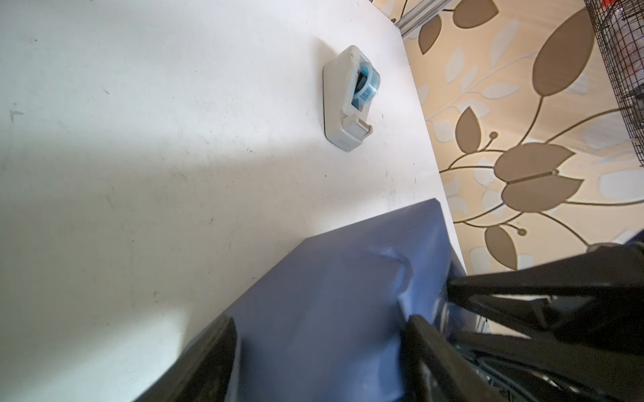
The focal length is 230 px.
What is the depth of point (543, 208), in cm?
51.0
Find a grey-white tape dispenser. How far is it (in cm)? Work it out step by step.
Pixel: (348, 101)
Edges: (323, 98), (373, 98)
Size in the image = 373 - 323 = 50 px
Physical size ≈ 6.4 cm
Depth = focal length * physical size / size in the image = 230 * 6.4 / 50 = 29.4 cm
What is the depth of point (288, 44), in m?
0.272
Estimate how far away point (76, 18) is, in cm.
13.8
